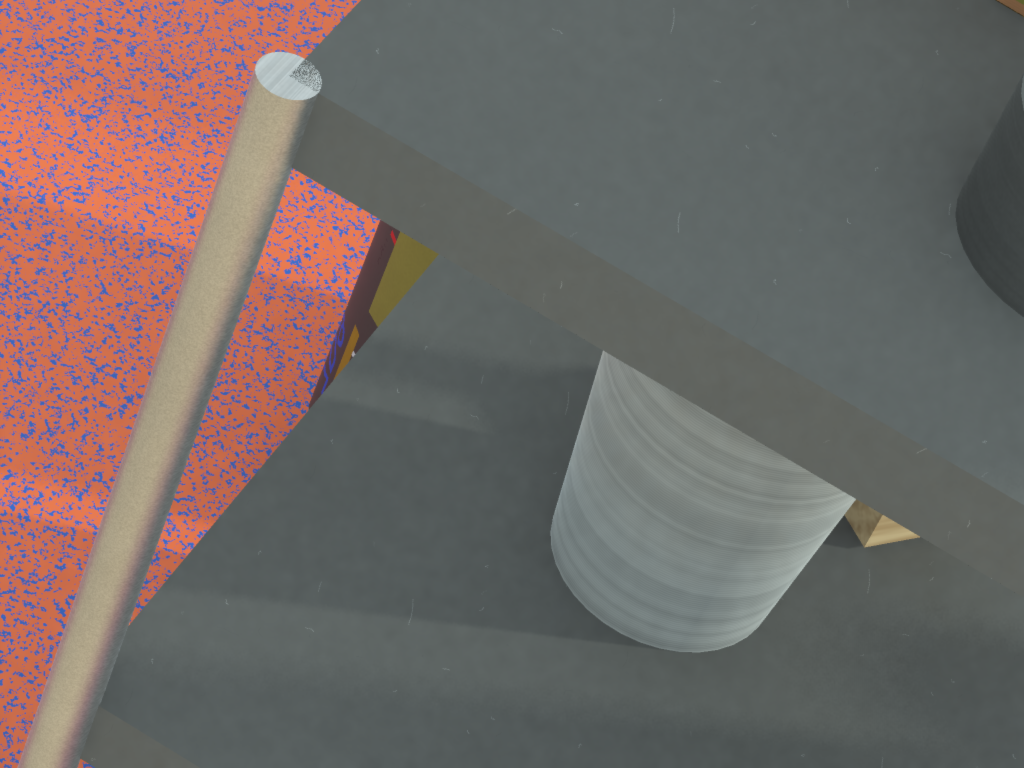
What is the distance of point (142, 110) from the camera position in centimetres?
112.9

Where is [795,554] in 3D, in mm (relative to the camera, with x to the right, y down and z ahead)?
(59, 35, 766)

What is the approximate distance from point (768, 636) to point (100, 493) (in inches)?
11.04

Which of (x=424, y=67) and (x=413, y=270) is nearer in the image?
(x=424, y=67)

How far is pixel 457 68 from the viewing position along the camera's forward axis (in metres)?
0.629

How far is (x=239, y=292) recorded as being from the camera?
2.115 feet

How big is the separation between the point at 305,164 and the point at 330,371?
1.357ft

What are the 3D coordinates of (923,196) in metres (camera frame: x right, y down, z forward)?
(0.072, -0.033, 0.643)

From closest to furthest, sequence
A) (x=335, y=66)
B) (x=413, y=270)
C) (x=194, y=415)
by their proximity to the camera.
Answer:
(x=335, y=66), (x=194, y=415), (x=413, y=270)

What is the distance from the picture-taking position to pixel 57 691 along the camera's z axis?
725mm

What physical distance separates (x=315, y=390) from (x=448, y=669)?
0.297 m

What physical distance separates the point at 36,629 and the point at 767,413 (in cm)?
41.2

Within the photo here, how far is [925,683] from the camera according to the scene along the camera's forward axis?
80.2 centimetres

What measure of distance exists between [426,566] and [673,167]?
0.581ft

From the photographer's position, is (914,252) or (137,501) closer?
(914,252)

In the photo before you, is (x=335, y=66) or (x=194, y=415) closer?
(x=335, y=66)

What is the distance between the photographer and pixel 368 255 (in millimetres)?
1012

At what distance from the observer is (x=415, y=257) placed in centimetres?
98.2

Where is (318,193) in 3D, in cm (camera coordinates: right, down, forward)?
(-5.9, -5.8, 112.7)

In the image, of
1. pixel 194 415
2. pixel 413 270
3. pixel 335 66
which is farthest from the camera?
pixel 413 270

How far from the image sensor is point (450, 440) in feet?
2.653

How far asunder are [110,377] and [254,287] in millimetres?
62

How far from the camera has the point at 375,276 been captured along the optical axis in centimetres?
100.3
